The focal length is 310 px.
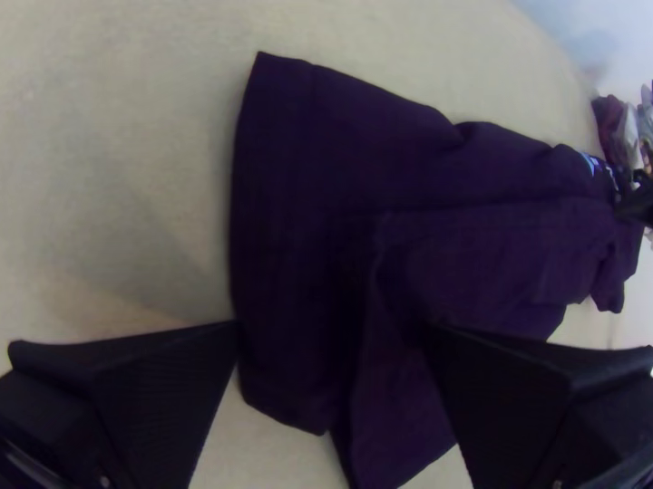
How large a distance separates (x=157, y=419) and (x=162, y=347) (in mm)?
17

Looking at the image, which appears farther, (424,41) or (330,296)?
(424,41)

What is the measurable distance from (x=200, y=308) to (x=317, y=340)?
46 millimetres

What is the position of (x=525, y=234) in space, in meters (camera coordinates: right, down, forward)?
(0.116, -0.006, 0.157)

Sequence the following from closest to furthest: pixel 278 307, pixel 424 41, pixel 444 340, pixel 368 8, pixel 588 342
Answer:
pixel 444 340, pixel 278 307, pixel 368 8, pixel 424 41, pixel 588 342

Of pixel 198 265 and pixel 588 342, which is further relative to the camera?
pixel 588 342

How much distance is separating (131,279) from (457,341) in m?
0.112

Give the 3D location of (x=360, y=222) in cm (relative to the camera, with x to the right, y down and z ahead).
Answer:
(1.3, -0.9, 12.0)

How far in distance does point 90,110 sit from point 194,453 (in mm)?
128

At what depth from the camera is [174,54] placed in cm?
10.4

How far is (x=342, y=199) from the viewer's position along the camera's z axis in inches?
4.65

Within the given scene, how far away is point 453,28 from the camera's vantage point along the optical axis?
192 mm

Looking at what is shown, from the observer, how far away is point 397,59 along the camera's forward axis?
0.528ft

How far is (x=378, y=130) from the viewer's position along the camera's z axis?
4.78 inches

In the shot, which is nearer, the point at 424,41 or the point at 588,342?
the point at 424,41

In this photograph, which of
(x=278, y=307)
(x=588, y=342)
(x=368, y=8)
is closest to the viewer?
(x=278, y=307)

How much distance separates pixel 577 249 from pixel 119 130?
0.319m

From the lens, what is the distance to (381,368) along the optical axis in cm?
11.8

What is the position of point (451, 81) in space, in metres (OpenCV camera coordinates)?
(0.086, -0.113, 0.183)

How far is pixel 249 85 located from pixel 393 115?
0.060 m

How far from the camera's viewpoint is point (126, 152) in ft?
0.321

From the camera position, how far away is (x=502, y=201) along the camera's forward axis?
0.529 ft

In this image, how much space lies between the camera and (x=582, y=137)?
0.350 metres
